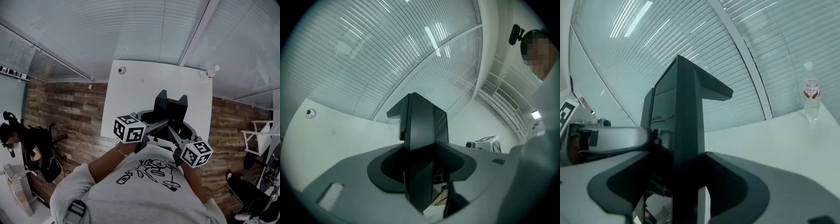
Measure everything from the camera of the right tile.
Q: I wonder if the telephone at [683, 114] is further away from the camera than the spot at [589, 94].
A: No.
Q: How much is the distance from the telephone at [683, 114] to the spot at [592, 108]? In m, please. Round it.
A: They're about 2.12 m apart.
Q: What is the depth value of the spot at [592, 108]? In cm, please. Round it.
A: That's 129 cm.
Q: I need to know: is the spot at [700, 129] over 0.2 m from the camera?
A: No.
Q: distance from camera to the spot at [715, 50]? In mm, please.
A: Somewhere near 441 mm.
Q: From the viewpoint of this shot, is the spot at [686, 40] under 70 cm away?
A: Yes.
